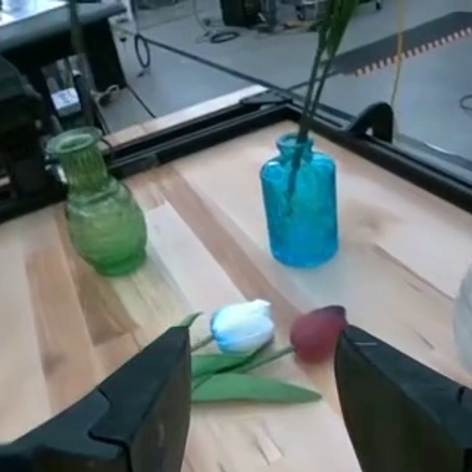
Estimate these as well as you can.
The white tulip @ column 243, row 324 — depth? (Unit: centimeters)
The depth is 33.8 centimeters.
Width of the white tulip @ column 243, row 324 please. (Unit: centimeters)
Approximately 4.3 centimeters.
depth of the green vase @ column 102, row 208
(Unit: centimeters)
Somewhere near 42.3 centimeters.
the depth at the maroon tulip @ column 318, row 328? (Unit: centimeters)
The depth is 33.0 centimeters.
